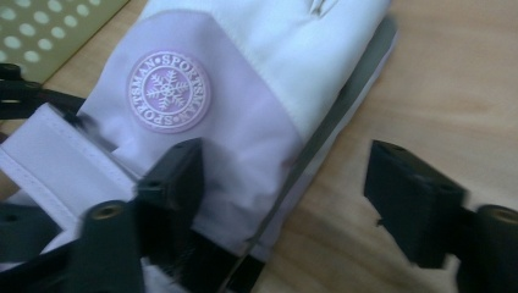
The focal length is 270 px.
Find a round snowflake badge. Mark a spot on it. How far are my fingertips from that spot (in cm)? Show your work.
Where the fingertips would meet: at (279, 161), depth ≈ 11.2 cm
Round snowflake badge: at (169, 92), depth ≈ 10.4 cm
Forward = object depth − fingertip depth = 10.4 − 11.2 = -0.8 cm
Right of the fingertips ≈ -4.4 cm
Down from the fingertips ≈ -2.8 cm
Straight-line distance = √(forward² + right² + down²) = √((-0.8)² + (-4.4)² + (-2.8)²) = 5.3 cm
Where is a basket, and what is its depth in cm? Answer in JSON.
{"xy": [42, 31], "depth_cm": 22.3}
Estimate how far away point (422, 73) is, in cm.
14.6
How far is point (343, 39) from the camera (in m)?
0.107
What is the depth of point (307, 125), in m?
0.103
